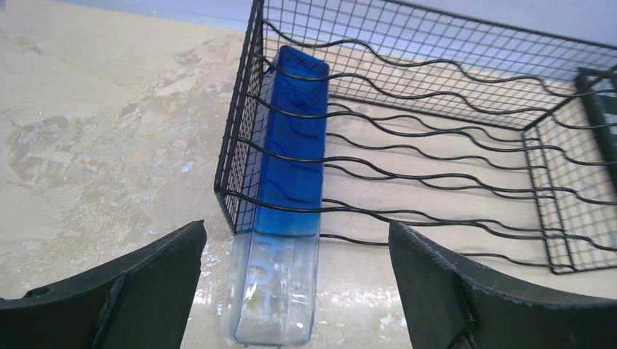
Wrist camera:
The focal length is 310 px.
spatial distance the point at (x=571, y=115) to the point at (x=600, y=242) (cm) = 19.5
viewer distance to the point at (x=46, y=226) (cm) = 29.1
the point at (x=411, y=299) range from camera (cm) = 11.4
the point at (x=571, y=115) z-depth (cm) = 46.8
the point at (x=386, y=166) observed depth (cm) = 37.7
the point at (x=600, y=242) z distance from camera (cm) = 38.9
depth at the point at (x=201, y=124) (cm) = 35.9
